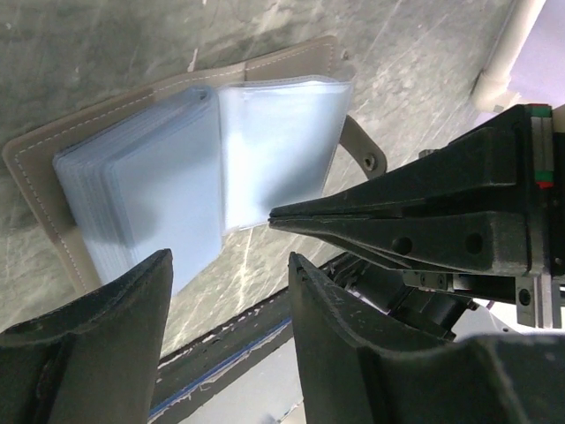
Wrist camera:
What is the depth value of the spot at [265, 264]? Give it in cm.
That's 32.0cm.

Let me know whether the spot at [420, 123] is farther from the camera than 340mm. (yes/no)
yes

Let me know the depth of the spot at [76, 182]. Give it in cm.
Roughly 12.3cm from the viewpoint.

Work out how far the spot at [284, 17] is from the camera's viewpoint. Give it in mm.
About 183mm.

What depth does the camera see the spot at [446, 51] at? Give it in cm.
About 36.8cm from the camera.

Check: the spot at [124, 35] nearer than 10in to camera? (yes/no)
yes

